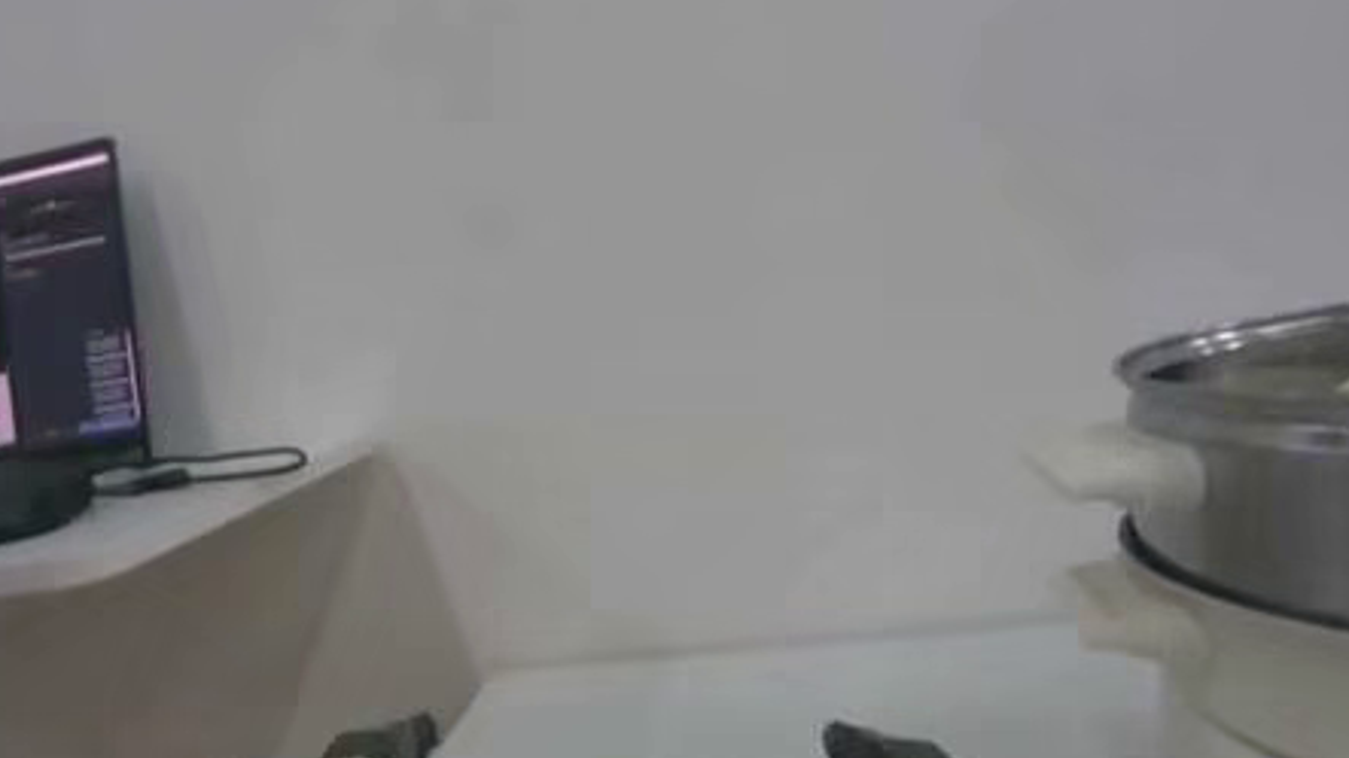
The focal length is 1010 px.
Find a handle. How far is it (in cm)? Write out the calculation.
Position in the image: (1109, 464)
Edge pixels: (1034, 450), (1205, 482)
Size in pixels = sqrt((1205 - 1034)^2 + (482 - 450)^2) = 174 px
Real size ≈ 6.3 cm
Distance from the camera = focal length * real size / size in pixels = 1010 * 6.3 / 174 = 36.6 cm
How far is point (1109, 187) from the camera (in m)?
0.66
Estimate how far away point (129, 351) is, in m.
0.79
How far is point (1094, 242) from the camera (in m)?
0.66
